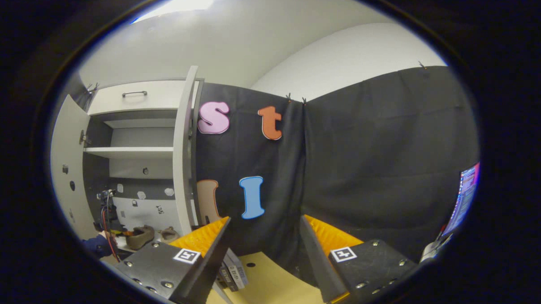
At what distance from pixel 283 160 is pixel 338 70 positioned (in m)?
1.430

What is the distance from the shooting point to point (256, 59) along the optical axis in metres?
2.112

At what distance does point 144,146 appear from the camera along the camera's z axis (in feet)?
1.688

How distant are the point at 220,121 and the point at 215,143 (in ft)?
0.500

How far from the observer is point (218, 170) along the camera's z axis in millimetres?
750

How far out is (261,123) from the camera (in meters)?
0.944

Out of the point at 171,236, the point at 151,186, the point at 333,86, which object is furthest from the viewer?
the point at 333,86

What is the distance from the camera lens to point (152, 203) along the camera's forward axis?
1.595 ft

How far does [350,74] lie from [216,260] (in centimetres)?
181.0

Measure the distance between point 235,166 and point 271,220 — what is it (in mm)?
471

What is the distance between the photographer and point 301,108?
117.4 centimetres

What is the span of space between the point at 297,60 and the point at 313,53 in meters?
0.339

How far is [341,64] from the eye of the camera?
1293mm

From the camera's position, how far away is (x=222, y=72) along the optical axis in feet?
7.472

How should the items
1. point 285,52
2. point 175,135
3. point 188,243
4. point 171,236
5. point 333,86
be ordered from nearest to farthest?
1. point 188,243
2. point 175,135
3. point 171,236
4. point 333,86
5. point 285,52

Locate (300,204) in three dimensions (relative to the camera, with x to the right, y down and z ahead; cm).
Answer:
(21.8, 43.3, 96.7)

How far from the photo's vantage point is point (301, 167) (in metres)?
1.014

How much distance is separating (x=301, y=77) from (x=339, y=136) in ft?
4.693

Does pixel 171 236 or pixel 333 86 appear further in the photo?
pixel 333 86

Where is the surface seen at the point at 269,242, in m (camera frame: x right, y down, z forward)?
(-0.004, 0.717, 0.827)

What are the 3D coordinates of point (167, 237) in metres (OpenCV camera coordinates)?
(-0.433, 0.404, 0.386)

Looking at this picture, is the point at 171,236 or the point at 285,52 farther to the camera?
the point at 285,52

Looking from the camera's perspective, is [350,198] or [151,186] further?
[350,198]
